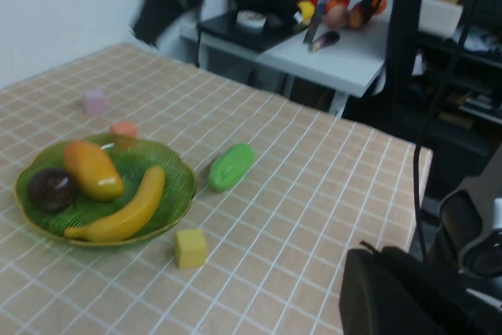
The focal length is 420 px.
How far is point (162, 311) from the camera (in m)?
0.503
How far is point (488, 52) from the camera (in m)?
2.123
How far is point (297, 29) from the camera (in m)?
1.388
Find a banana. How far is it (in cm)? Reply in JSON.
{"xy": [120, 224], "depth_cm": 55.0}
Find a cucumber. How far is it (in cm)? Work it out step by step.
Pixel: (229, 168)
Endpoints: (220, 157), (241, 178)
Size in the image = √((241 - 220)² + (178 - 157)²) = 30 px
Real size ≈ 5.0 cm
Distance = focal length × real size / size in the image = 420 × 5.0 / 30 = 70.0 cm
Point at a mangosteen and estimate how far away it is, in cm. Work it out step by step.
Pixel: (52, 184)
Endpoints: (35, 173), (68, 206)
Size in the image = √((68 - 35)² + (206 - 173)²) = 47 px
Real size ≈ 6.4 cm
Distance = focal length × real size / size in the image = 420 × 6.4 / 47 = 57.2 cm
